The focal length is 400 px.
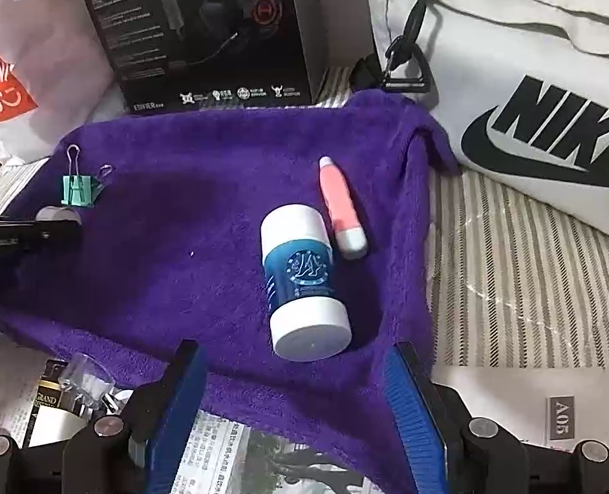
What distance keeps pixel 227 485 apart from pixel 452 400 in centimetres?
12.2

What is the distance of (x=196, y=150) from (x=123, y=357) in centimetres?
19.8

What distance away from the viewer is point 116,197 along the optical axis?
30.3 centimetres

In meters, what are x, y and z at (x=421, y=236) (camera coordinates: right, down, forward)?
(0.058, -0.005, 0.192)

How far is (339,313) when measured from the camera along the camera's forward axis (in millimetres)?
168

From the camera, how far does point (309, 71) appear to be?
1.095 feet

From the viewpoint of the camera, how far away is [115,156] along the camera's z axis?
336mm

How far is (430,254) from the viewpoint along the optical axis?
22.4 centimetres

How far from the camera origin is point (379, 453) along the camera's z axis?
0.130 m

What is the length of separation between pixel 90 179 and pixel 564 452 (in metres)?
0.352

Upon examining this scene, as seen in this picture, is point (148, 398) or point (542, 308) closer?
point (148, 398)

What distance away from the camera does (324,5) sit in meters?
0.356

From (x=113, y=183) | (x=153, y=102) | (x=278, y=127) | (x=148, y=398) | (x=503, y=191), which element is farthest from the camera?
(x=153, y=102)

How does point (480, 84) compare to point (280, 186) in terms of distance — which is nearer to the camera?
point (480, 84)

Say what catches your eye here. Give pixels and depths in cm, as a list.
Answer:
- pink-and-white tube [341,208]: 23.5 cm
- white-and-blue cylindrical bottle [300,282]: 17.6 cm

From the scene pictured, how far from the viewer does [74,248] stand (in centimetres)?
27.1

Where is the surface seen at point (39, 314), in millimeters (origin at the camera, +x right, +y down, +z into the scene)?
(-187, 48, 234)

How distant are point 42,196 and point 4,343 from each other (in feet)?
0.463
